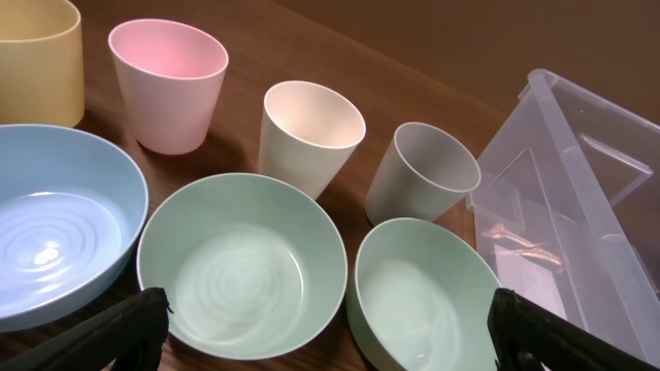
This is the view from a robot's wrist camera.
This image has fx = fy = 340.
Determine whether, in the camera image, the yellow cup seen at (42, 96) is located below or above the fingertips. above
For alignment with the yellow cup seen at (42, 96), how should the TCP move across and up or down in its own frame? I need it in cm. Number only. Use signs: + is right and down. [-19.2, -2.9]
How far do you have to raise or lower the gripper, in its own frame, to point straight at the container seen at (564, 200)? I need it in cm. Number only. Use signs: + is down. 3.9
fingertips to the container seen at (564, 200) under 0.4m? yes
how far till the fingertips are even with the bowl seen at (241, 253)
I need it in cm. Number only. 12.5
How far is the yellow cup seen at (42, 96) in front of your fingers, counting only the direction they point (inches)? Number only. 6.0
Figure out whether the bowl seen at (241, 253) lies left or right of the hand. left
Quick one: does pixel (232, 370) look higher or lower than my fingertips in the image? lower
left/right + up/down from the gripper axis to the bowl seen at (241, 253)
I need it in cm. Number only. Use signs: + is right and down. [-6.4, 7.8]
